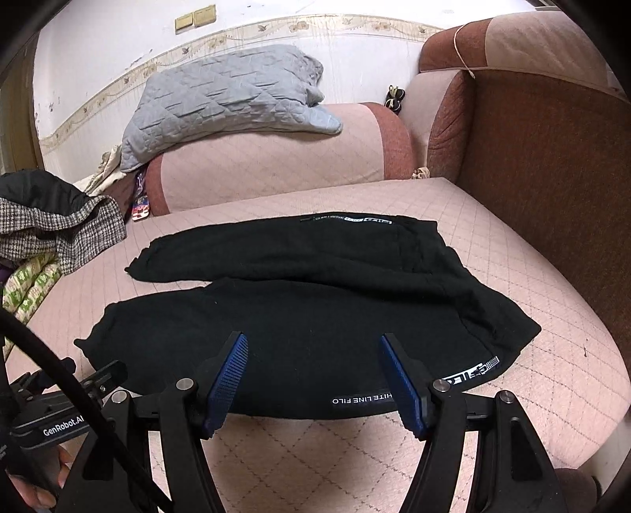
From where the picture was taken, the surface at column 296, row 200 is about 20.6 inches away.
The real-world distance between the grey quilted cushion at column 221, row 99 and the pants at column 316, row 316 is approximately 23.2 inches.
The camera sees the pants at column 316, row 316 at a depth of 9.9 inches.
